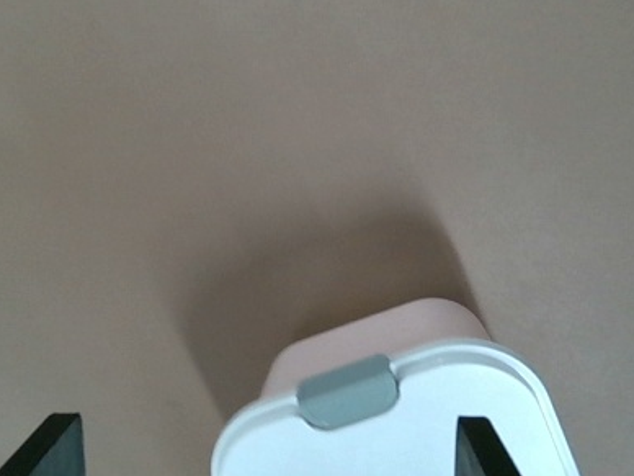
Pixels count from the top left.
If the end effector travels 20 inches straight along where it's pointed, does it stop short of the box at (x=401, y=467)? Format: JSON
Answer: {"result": false}
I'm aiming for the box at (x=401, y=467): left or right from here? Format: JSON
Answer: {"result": "right"}
